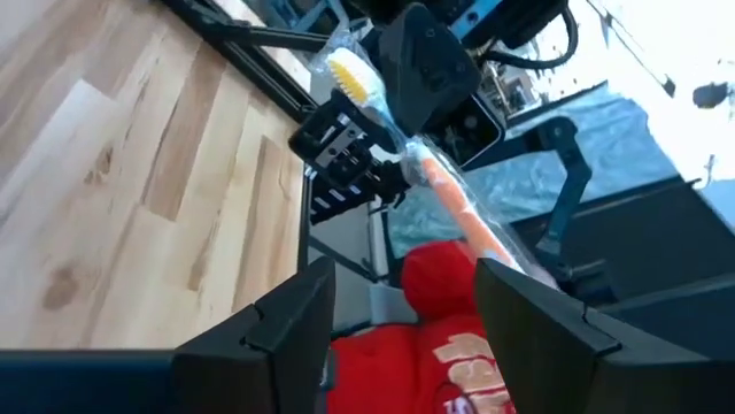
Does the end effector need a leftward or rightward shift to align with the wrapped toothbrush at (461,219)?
right
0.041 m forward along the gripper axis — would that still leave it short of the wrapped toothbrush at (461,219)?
Yep.
